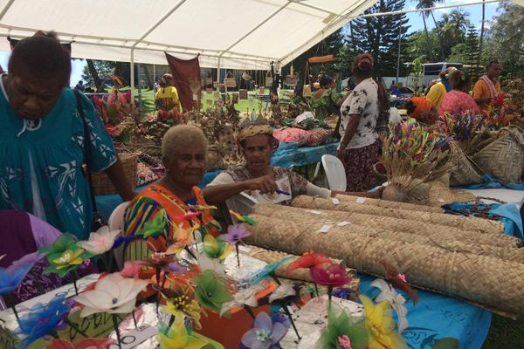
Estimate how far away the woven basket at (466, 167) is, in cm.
308.8
